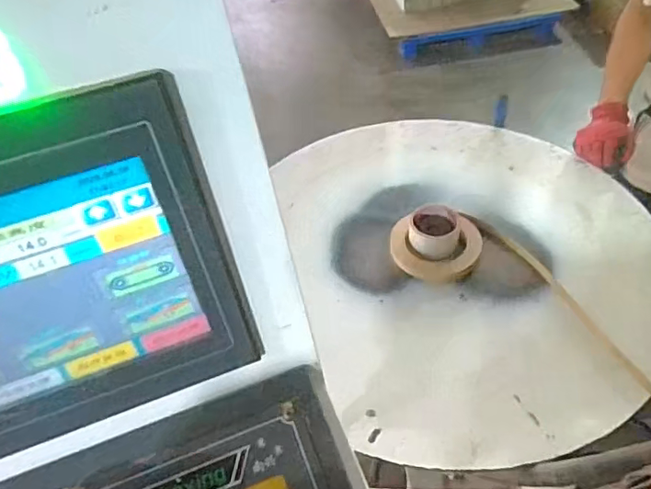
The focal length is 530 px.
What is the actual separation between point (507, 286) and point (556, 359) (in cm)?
14.3

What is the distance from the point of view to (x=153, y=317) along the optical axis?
12.48 inches

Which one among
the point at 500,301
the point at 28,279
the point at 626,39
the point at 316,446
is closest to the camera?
the point at 28,279

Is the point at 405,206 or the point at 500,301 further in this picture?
the point at 405,206

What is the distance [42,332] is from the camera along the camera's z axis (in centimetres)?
29.9

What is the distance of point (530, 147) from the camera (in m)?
1.125

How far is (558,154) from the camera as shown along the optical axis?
109.2 centimetres

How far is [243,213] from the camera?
1.024ft

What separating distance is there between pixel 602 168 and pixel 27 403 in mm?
1068

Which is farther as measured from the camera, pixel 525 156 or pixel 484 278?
pixel 525 156

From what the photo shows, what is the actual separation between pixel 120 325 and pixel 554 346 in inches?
25.78

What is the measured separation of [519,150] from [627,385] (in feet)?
1.849

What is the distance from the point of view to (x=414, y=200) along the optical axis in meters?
1.020

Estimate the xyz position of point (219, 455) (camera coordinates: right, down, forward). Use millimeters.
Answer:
(-71, 141, 353)

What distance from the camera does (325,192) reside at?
985mm

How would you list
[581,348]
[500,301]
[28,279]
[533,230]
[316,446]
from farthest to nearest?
1. [533,230]
2. [500,301]
3. [581,348]
4. [316,446]
5. [28,279]

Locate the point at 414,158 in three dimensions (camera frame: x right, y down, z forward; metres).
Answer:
(0.185, -0.179, 1.101)

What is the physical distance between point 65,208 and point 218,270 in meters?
0.090

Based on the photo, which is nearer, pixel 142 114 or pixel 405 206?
pixel 142 114

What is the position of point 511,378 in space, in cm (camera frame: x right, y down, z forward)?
(26.6, 19.1, 75.4)

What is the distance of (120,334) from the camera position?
31.4 cm

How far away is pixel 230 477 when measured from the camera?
0.346 m

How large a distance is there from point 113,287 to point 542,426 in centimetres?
61.2
